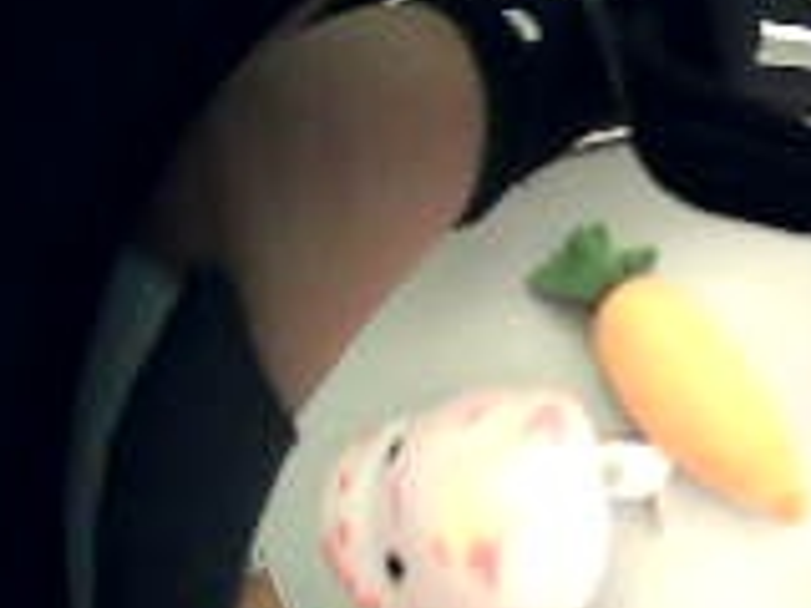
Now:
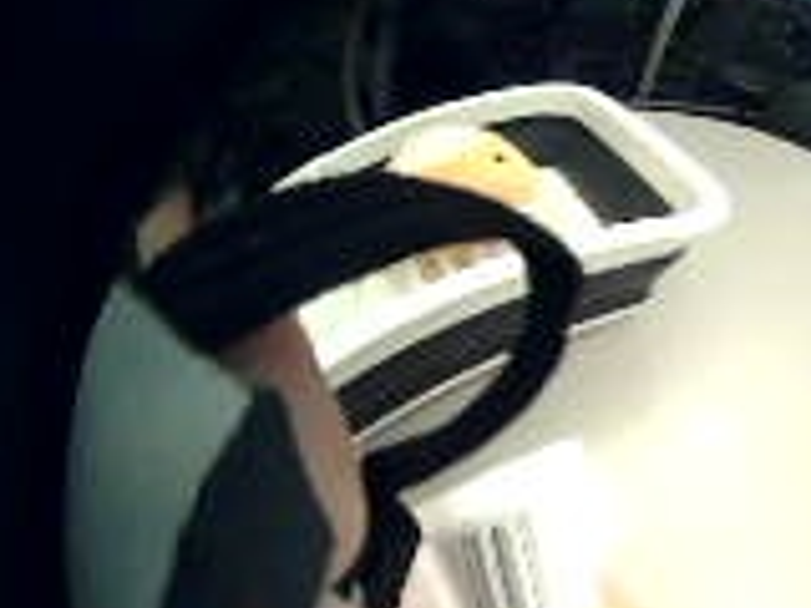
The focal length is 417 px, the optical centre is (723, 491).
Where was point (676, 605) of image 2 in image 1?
[790, 393]
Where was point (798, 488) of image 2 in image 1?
out of view
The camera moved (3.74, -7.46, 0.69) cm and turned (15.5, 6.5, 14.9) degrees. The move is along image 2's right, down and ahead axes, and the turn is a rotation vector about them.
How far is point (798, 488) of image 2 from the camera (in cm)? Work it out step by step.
Same point in image 1: out of view, so can't triangulate
Depth ≈ 34.1 cm
